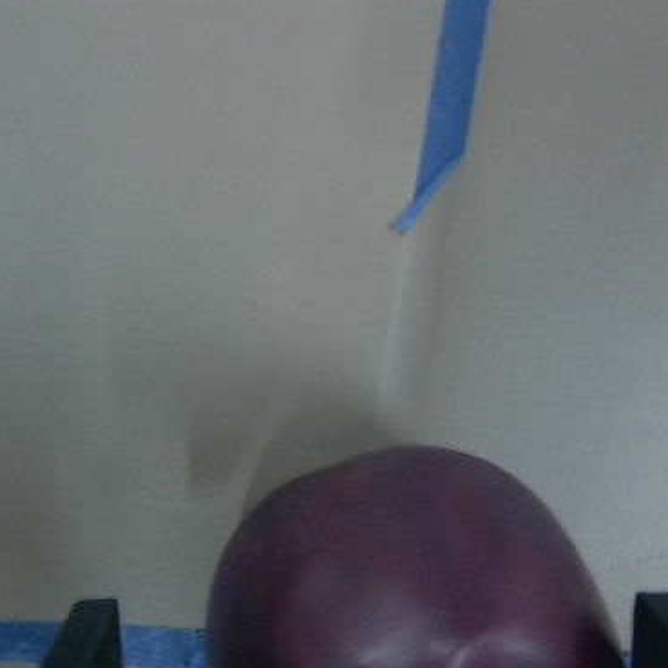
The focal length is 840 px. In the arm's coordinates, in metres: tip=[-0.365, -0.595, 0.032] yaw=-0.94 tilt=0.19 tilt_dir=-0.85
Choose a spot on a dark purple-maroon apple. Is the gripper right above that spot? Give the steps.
Dark purple-maroon apple: pixel (419, 601)
Going straight down, the gripper lands at: (370, 613)
Offset right in the picture ≈ 0.002 m
Offset up in the picture ≈ 0.012 m
Picture right, in the arm's axes = (cos(yaw), sin(yaw)) = (cos(-0.94), sin(-0.94)) = (0.590, -0.808)
Picture up, in the arm's axes = (-sin(yaw), cos(yaw)) = (0.808, 0.590)
Move = offset right * picture right + offset up * picture up = 0.002 * (0.590, -0.808) + 0.012 * (0.808, 0.590) = (0.011, 0.005) m
Target = tip + move = (-0.365, -0.595) + (0.011, 0.005) = (-0.354, -0.590) m
Distance to move = sqrt(0.011^2 + 0.005^2) = 0.012 m
Lined up (within 0.02 m)? 0.012 < 0.02, so yes
